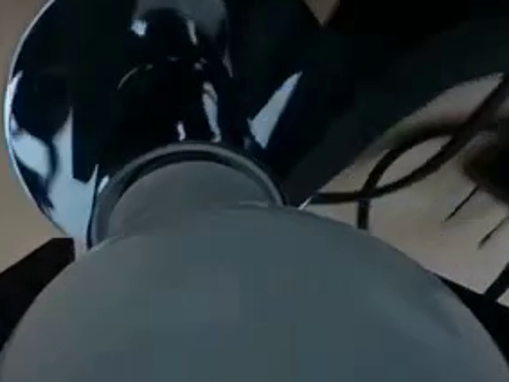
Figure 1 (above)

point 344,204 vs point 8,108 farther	Point 344,204
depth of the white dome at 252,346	65 millimetres
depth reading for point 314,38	171 millimetres
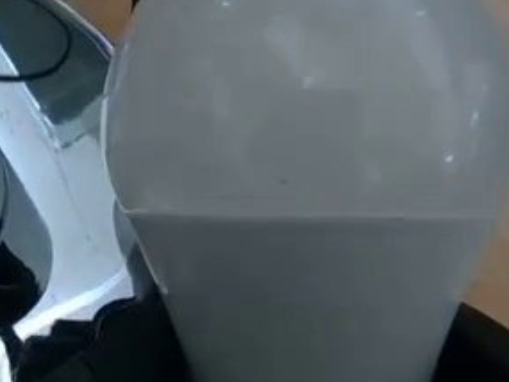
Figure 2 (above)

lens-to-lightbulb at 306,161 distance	63 millimetres
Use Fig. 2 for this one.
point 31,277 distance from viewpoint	113 millimetres
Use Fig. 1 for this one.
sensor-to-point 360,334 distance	68 millimetres
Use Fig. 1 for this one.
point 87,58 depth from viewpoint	142 millimetres
